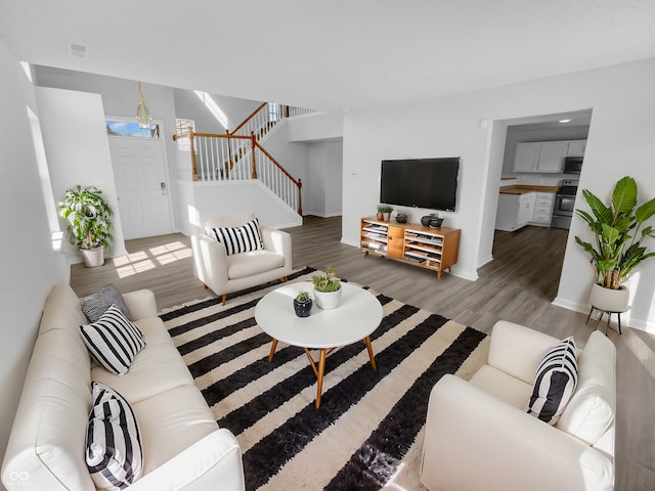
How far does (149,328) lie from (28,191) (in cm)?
130

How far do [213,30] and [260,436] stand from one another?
2605 millimetres

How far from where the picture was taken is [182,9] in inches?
72.7

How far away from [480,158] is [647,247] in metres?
1.80

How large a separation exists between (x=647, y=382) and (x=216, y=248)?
144 inches

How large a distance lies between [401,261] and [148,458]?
389cm

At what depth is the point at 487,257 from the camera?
15.8 ft

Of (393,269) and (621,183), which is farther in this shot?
(393,269)

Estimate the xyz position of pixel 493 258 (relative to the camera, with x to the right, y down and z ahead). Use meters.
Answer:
(2.66, 0.20, 4.99)

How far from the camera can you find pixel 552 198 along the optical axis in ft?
22.9

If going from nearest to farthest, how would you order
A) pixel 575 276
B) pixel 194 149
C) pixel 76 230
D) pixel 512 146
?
pixel 575 276
pixel 76 230
pixel 194 149
pixel 512 146

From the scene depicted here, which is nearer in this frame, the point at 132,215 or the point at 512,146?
the point at 132,215

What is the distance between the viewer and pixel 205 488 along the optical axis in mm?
1035

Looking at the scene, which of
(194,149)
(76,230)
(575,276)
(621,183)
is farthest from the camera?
(194,149)

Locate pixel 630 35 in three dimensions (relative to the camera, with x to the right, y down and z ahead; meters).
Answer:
(2.11, -1.46, 2.16)

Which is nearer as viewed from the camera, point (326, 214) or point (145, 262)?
point (145, 262)

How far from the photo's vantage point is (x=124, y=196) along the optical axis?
6004 mm

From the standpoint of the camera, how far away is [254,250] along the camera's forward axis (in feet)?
12.5

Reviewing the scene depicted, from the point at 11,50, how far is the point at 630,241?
5.52 m

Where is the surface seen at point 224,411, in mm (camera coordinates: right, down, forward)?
(-636, 1029, 1929)

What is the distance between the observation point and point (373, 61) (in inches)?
108

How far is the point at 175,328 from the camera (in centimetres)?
284

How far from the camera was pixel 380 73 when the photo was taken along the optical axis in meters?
3.07
